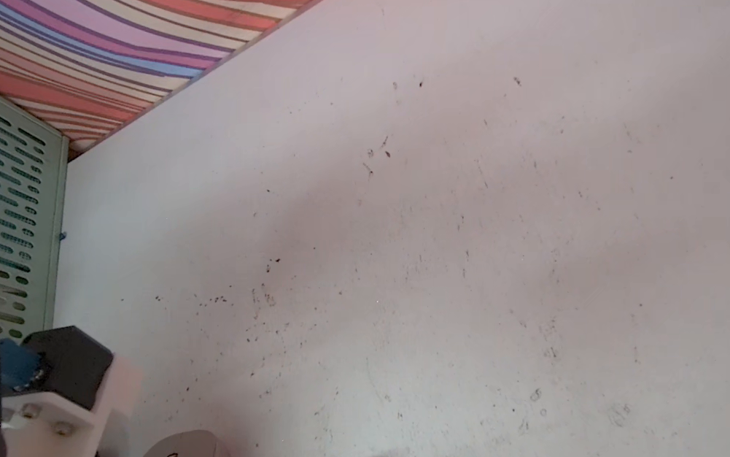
Seen from the camera, the surface at x=461, y=227 lies at a depth of twelve inches.
Measured from the camera, the surface at x=200, y=155 is eighteen inches away.
As for the surface at x=397, y=141 and the surface at x=560, y=421, the farther away is the surface at x=397, y=141.
Comparing how far the surface at x=5, y=67 and the surface at x=564, y=361 are from the camera, the farther is the surface at x=5, y=67.
Seen from the camera, the surface at x=609, y=216 lies at a depth of ten inches.
The surface at x=461, y=227 and the surface at x=5, y=67 are nineteen inches apart.
